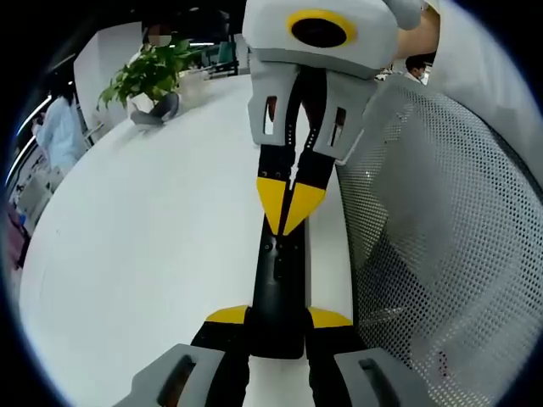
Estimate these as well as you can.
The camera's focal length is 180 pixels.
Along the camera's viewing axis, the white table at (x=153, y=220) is 18cm out.
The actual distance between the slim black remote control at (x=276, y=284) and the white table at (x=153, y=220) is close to 17cm.
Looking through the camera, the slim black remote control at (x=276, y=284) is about 12cm away.
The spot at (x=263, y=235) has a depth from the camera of 16cm.
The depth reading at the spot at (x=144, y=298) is 12cm.
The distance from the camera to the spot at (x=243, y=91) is 59cm.
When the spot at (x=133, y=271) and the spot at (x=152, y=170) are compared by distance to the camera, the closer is the spot at (x=133, y=271).
